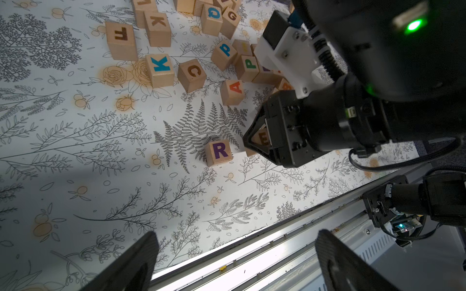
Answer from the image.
* **forward reach from fingertips to the white flower-print table cover at (105, 174) (cm):** 9.5
* **forward reach from fingertips to the pale block at (161, 71) (cm):** 17.3
* **the white flower-print table cover at (105, 174) horizontal side vs hand:** left
* **required lateral move for the pale block at (161, 71):** left
